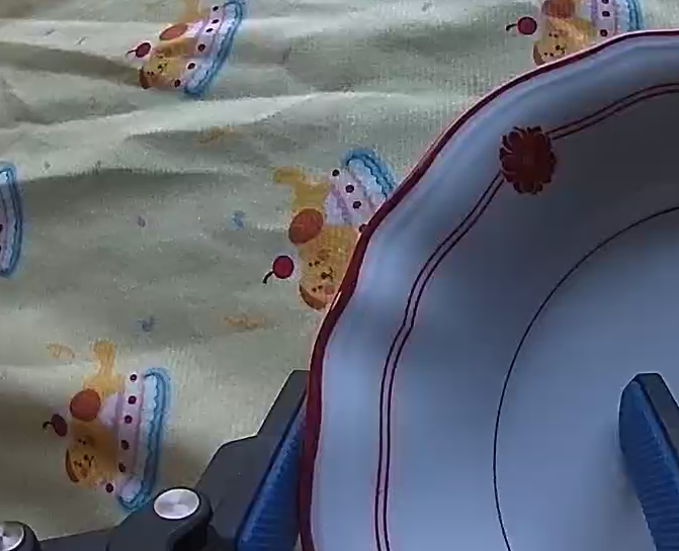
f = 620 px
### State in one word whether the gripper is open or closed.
Open

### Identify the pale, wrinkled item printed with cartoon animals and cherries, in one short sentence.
It is a piece of cloth covering the surface.

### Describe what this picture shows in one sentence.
A gripper with blue-padded fingers is positioned at the edge of a white dish with a red rim, which sits on a pale yellow-green cloth printed with cartoon animals.

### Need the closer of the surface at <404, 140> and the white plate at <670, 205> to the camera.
Pretty sure it's the white plate at <670, 205>.

